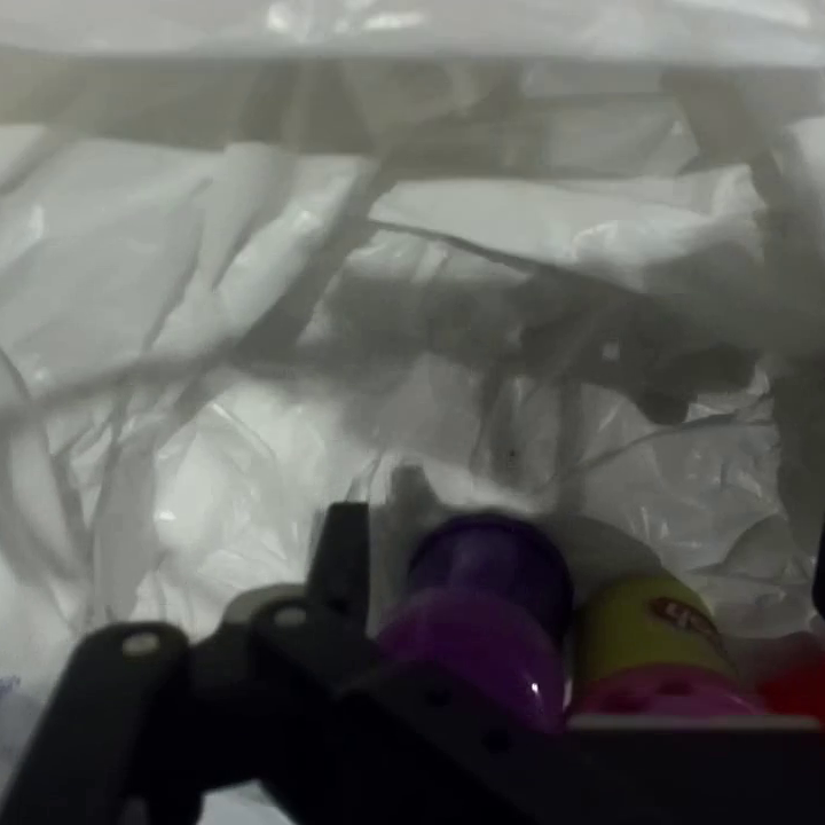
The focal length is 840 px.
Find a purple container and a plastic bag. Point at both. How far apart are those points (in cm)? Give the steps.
Purple container: pixel (487, 554), depth ~ 21.2 cm
Plastic bag: pixel (141, 288), depth ~ 17.4 cm
Offset across the image ~ 9.6 cm
Depth offset = 21.2 - 17.4 = 3.8 cm
Distance = sqrt(offset across the image**2 + depth offset**2) = sqrt(9.6**2 + 3.8**2) = 10.3 cm
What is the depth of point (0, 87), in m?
0.154
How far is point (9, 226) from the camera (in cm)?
17.1
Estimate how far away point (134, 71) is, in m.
0.150
